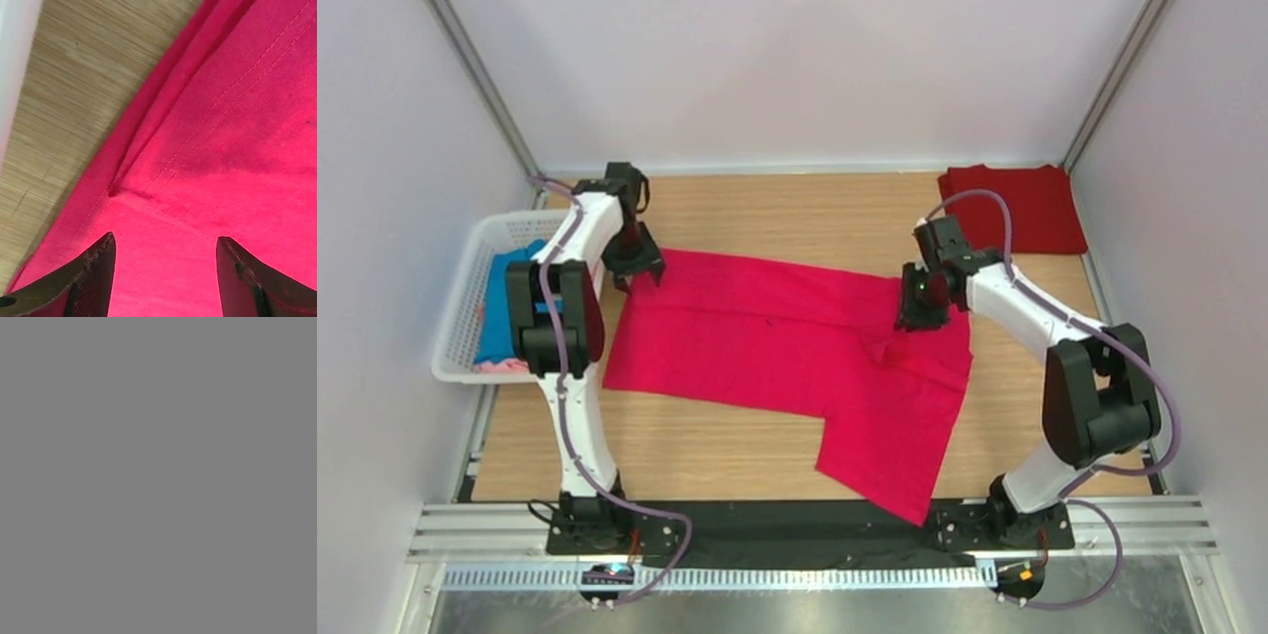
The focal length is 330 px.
Question: Need the left-right offset of the cloth at pixel (275, 142) wrt the fingertips. Give it in mm. Return JSON. Count right as positive.
Answer: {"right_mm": 52}

Question: Project the fingertip-to-cloth at pixel (275, 142) vector onto the approach axis: how long is it (mm)? Return JSON.
Answer: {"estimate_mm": 41}

